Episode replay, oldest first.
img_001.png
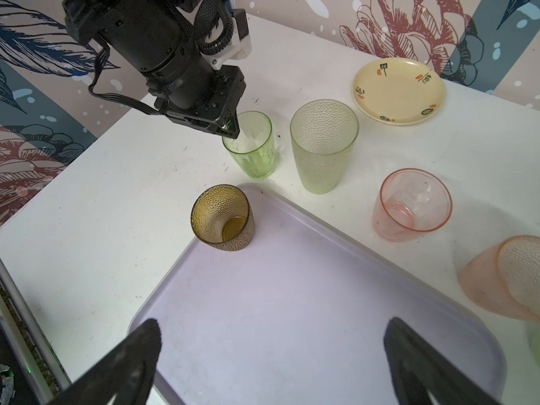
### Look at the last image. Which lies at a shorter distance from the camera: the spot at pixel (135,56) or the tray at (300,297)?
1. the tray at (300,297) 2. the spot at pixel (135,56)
2

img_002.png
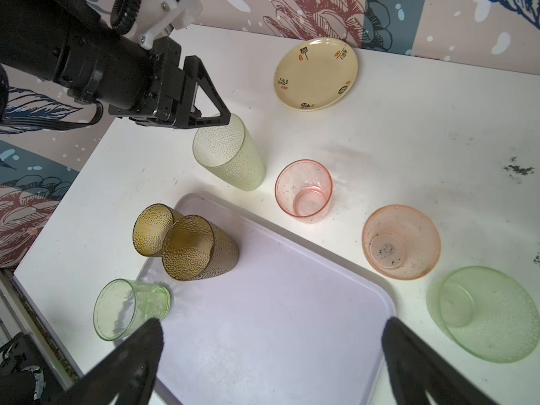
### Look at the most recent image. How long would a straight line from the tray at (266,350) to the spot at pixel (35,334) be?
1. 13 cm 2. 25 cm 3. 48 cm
3

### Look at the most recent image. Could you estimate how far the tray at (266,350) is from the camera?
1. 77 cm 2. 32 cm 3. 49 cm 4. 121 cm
2

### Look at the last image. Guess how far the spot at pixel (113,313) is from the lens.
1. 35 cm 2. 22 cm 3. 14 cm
1

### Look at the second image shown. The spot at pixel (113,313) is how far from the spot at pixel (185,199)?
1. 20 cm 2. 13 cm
1

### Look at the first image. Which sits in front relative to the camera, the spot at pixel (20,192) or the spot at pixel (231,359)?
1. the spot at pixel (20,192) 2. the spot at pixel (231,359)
2

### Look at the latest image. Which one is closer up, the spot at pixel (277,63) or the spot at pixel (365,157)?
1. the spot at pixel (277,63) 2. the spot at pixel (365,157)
2

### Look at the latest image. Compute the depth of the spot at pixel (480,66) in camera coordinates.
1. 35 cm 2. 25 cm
1

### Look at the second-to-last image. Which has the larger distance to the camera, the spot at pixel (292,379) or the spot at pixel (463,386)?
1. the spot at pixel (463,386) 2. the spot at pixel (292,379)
2

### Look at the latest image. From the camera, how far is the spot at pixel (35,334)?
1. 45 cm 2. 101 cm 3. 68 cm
1

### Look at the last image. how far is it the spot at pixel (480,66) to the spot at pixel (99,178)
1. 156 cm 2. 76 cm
2

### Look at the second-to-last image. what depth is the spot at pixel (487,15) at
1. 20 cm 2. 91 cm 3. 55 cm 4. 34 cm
4

